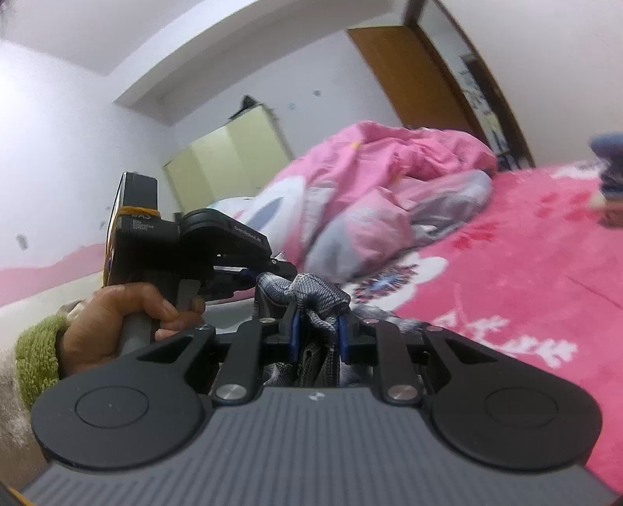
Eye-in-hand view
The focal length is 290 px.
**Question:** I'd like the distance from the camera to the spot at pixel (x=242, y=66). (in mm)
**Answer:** I'd say 2488 millimetres.

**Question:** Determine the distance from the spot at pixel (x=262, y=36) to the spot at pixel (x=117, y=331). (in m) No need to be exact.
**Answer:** Best guess: 3.14 metres.

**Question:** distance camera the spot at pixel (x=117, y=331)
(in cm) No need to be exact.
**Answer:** Roughly 15 centimetres from the viewpoint.

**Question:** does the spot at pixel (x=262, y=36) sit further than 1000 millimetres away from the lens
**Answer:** Yes

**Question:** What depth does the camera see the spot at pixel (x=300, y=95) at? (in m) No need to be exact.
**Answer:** Maybe 2.53 metres.

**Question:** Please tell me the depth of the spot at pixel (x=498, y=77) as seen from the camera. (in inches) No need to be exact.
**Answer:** Approximately 59 inches.

